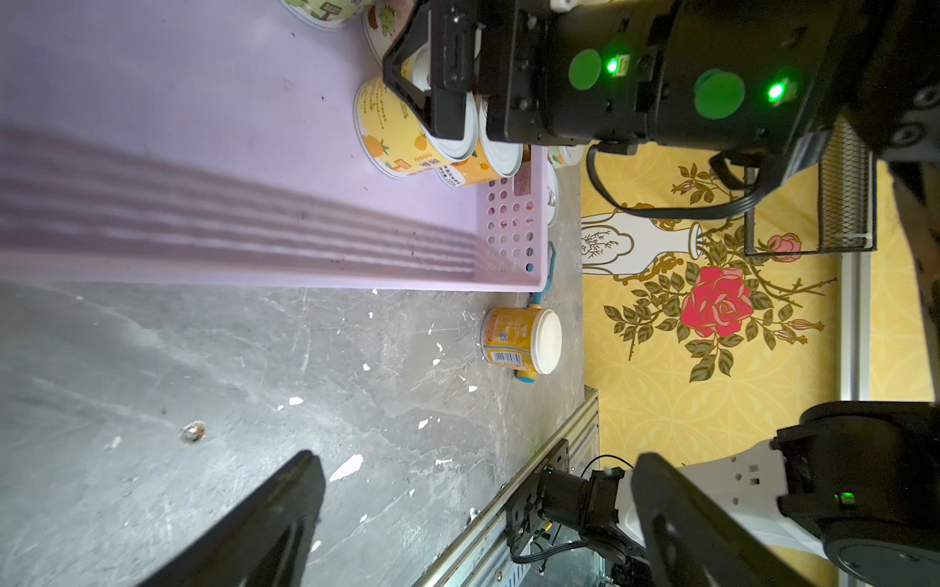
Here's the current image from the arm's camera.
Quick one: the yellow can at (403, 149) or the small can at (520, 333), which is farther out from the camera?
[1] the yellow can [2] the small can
2
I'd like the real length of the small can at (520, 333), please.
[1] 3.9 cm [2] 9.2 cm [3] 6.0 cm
2
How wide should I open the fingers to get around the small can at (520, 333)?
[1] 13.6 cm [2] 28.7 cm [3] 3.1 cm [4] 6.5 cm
4
